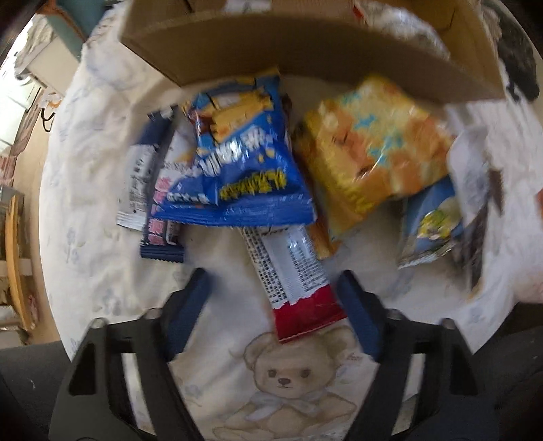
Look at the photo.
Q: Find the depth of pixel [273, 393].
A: Roughly 0.102 m.
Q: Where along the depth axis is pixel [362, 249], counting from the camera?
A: Roughly 0.120 m.
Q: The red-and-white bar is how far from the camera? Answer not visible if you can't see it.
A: Roughly 0.108 m.
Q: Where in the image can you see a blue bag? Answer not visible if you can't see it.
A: [237, 163]
